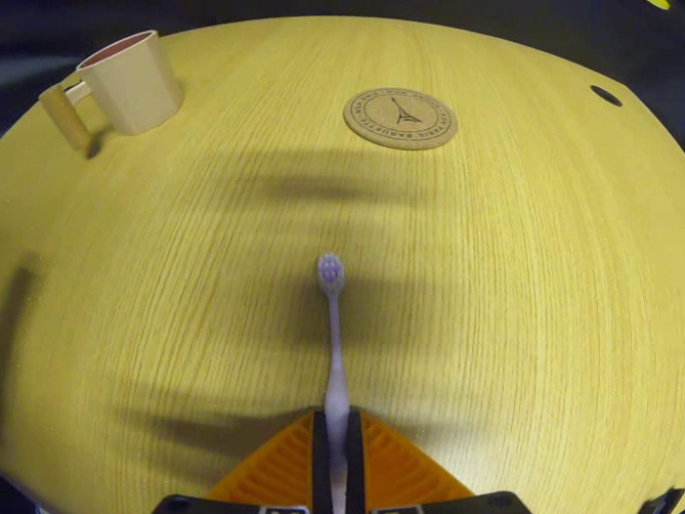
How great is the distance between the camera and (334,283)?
17.7cm

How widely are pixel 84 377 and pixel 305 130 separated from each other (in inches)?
10.38

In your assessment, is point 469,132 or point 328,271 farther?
point 469,132

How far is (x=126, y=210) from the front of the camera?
0.215 m

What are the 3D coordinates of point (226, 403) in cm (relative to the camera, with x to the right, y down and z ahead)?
(-6.1, 8.8, 15.1)

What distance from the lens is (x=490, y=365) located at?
159mm

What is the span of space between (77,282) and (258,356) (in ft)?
0.523

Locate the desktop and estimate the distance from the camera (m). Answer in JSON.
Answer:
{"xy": [539, 311], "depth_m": 0.173}

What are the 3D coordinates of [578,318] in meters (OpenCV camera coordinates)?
(0.152, 0.041, 0.169)

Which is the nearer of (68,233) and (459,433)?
(459,433)

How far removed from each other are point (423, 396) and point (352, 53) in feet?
1.288

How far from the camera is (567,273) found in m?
0.184

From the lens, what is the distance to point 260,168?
228 millimetres

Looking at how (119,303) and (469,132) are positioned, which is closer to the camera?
(119,303)

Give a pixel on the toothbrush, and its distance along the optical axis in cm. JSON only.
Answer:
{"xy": [334, 352], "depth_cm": 16.0}

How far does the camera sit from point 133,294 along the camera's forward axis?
0.595ft

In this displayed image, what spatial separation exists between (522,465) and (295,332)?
16.0 cm

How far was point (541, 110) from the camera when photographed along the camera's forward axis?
273 millimetres

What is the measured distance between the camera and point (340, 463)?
11.6 cm
